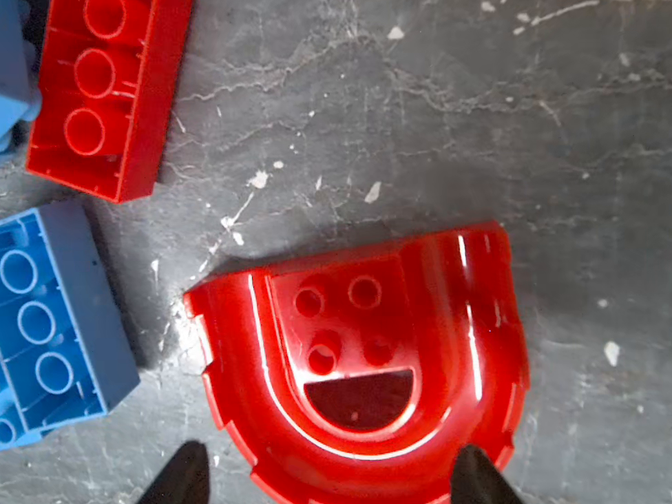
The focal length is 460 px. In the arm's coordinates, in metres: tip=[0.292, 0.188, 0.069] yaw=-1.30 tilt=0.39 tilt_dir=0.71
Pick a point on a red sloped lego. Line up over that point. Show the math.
Red sloped lego: pixel (119, 12)
Where the gripper would land: (347, 380)
Gap right in the picture ≈ -0.069 m
Gap up in the picture ≈ 0.096 m
Picture right, in the arm's axes = (cos(yaw), sin(yaw)) = (cos(-1.30), sin(-1.30)) = (0.267, -0.964)
Picture up, in the arm's axes = (-sin(yaw), cos(yaw)) = (0.964, 0.267)
Move = gap right × picture right + gap up × picture up = -0.069 × (0.267, -0.964) + 0.096 × (0.964, 0.267) = (0.074, 0.092) m
New position = tip + move = (0.292, 0.188) + (0.074, 0.092) = (0.366, 0.280) m
Length of the move = √(0.074² + 0.092²) = 0.118 m
Lined up already (within 0.02 m)? 0.118 ≥ 0.02, so no
